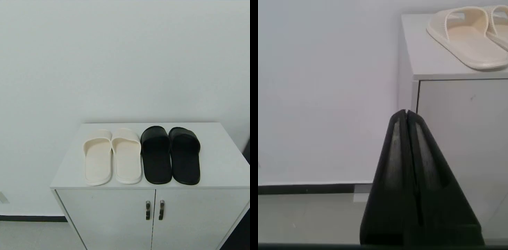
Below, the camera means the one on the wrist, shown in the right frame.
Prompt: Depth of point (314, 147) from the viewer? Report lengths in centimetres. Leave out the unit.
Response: 70.7

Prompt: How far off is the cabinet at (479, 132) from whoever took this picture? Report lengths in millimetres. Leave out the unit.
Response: 336

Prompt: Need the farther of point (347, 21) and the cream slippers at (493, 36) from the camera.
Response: point (347, 21)

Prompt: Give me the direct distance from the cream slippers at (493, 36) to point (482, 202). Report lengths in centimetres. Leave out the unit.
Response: 36.0

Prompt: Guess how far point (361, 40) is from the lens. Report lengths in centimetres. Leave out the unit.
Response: 49.6

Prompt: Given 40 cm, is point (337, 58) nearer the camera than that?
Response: no

